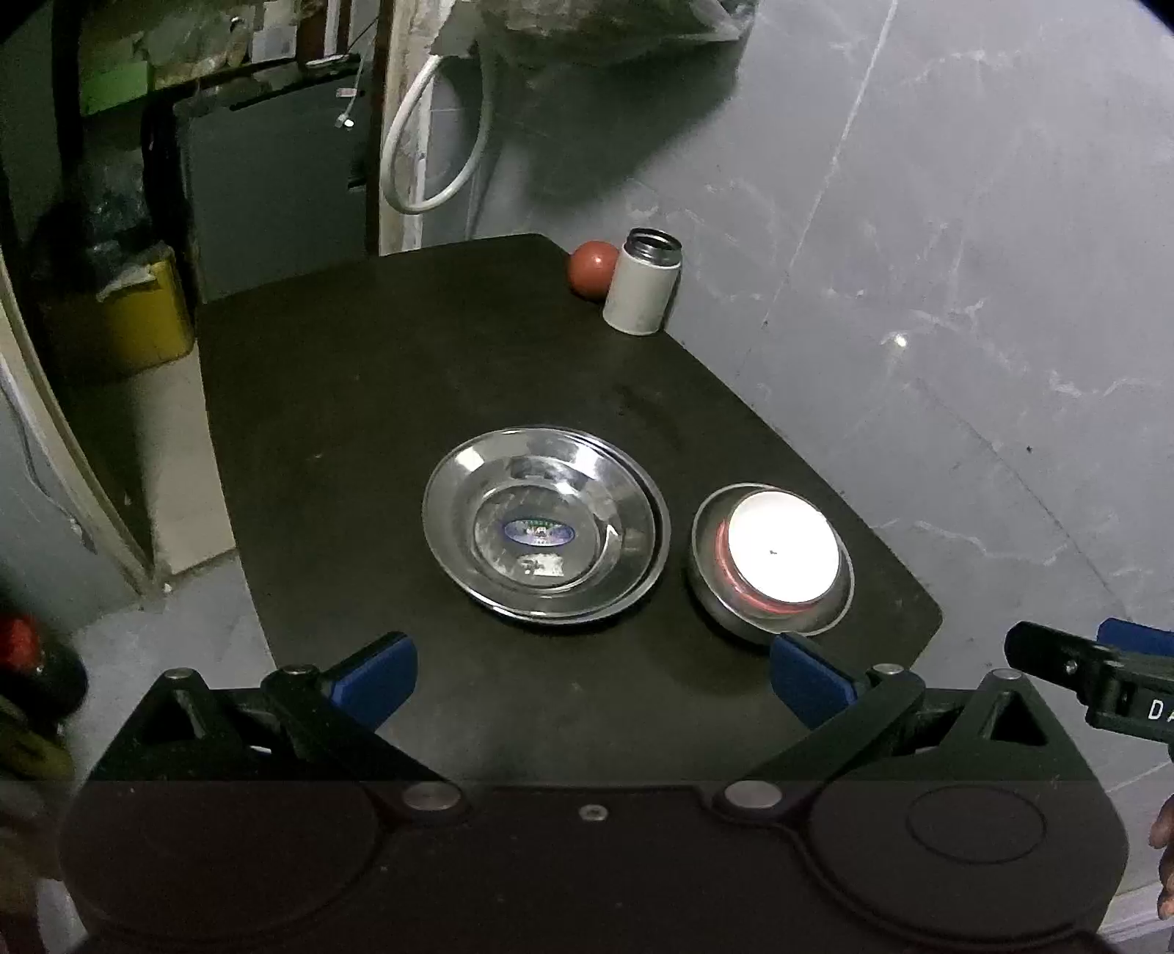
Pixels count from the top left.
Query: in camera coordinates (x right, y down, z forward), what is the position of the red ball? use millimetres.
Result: [-2, -266, 582]
